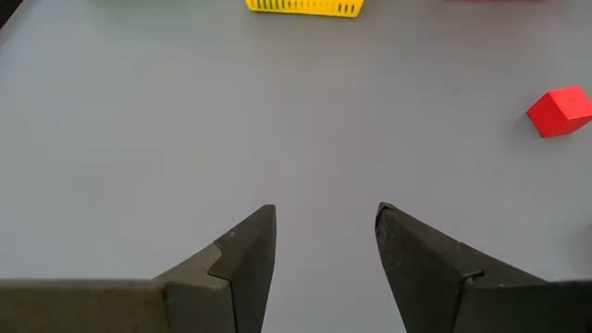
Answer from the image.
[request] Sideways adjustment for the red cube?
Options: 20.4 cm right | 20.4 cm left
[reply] 20.4 cm right
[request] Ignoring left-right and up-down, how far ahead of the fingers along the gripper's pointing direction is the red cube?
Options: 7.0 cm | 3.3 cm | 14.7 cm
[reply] 14.7 cm
